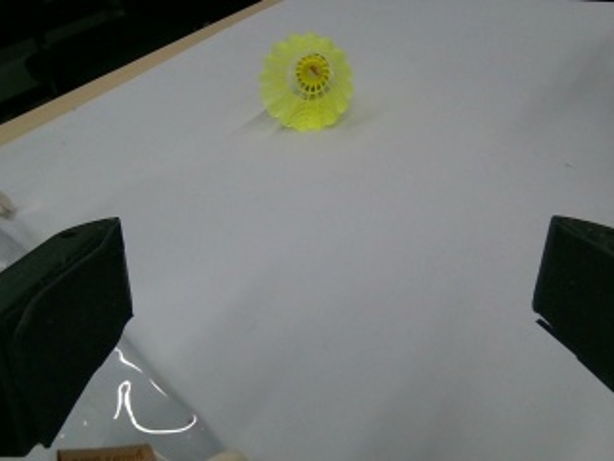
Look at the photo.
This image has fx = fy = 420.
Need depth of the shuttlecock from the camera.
0.290 m.

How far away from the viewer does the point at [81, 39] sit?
1.206 m.

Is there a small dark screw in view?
No.

